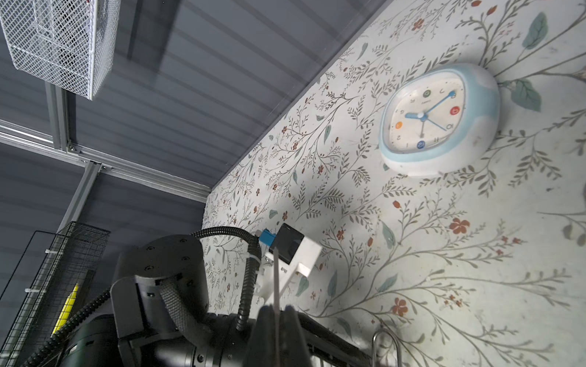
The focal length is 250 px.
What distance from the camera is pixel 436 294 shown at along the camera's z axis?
22.7 centimetres

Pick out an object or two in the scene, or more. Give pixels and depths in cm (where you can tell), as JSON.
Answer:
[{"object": "round pale-blue clock", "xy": [439, 117], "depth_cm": 24.0}, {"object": "thin silver key", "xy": [276, 276]}]

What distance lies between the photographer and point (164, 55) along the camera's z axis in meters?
0.496

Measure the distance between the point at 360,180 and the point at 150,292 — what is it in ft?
0.856

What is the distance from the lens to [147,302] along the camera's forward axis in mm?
186

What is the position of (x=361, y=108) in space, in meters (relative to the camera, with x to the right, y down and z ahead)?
(0.100, -0.105, 0.372)

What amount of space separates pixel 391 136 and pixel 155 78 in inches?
20.87

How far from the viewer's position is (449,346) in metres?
0.209

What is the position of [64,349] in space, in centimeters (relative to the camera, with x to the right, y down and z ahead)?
(-20.1, 13.6, 20.8)

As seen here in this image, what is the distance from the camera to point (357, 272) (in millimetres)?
298

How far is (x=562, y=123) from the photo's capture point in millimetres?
193

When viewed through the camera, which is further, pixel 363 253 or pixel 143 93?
pixel 143 93

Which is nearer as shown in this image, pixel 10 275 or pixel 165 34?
pixel 165 34

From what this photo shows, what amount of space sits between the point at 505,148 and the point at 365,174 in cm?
14.3

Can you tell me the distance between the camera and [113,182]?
2.598 ft

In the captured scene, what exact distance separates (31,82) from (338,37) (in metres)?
0.711

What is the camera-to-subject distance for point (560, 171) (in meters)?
0.186
